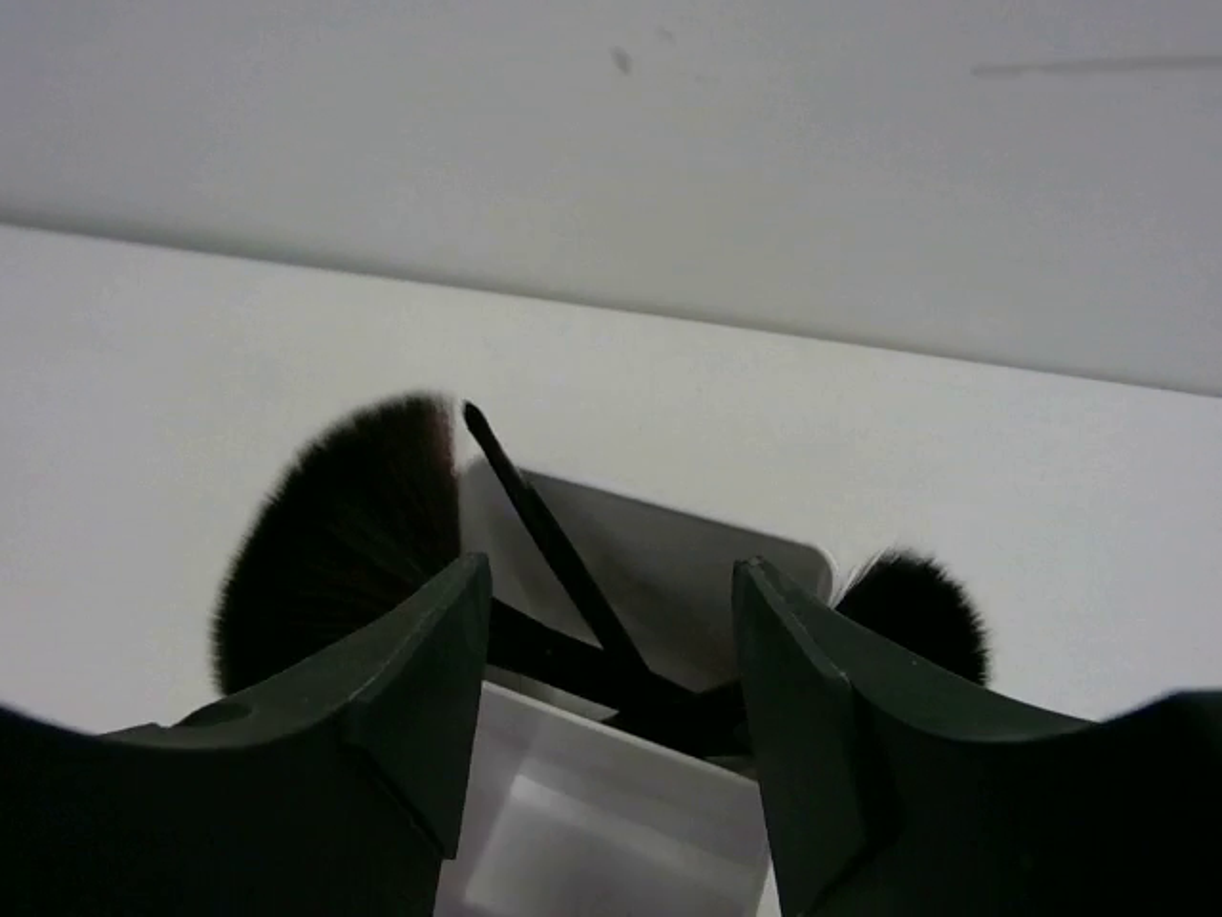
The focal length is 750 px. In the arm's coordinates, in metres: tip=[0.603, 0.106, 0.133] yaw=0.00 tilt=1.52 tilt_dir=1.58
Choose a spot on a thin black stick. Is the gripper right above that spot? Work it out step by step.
Thin black stick: pixel (556, 545)
Spot straight below the gripper: (644, 693)
Offset right in the image ≈ -0.016 m
Offset up in the image ≈ 0.022 m
Image right, in the arm's axes = (cos(yaw), sin(yaw)) = (cos(0.00), sin(0.00)) = (1.000, 0.000)
Image up, in the arm's axes = (-sin(yaw), cos(yaw)) = (0.000, 1.000)
Move = offset right × image right + offset up × image up = -0.016 × (1.000, 0.000) + 0.022 × (0.000, 1.000) = (-0.016, 0.022) m
Target = tip + move = (0.603, 0.106) + (-0.016, 0.022) = (0.587, 0.128) m
Distance to move = √((-0.016)² + 0.022²) = 0.027 m
Lined up (within 0.02 m)? 0.027 ≥ 0.02, so no
